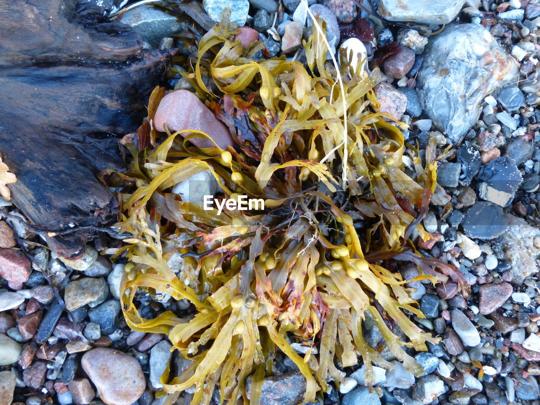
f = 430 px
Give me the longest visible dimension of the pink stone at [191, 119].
3.4 in
